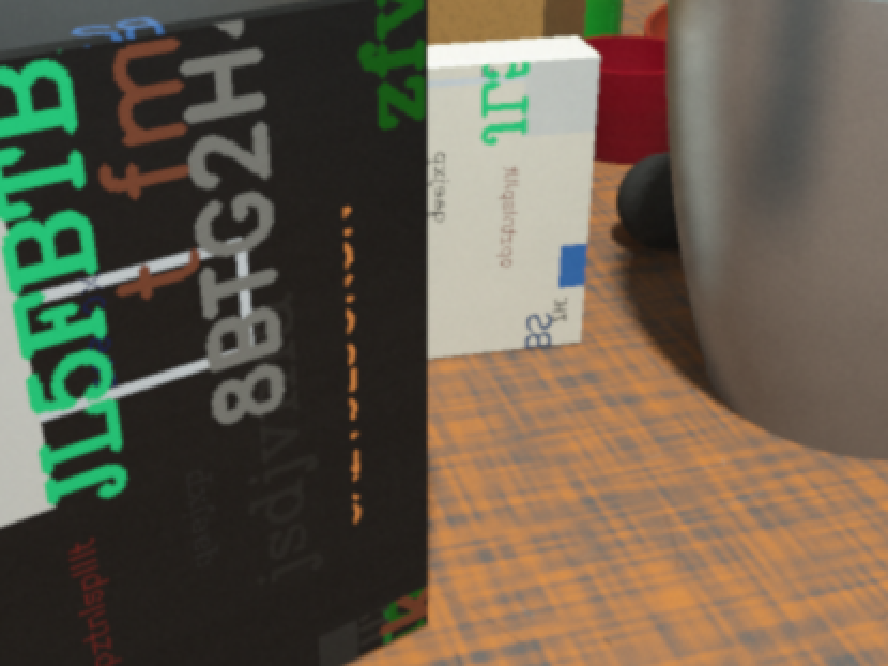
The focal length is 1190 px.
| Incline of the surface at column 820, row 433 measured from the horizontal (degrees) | 72 |
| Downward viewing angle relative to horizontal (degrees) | 30 |
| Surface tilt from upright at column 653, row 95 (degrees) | 7 |
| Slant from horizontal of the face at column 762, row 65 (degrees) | 87 |
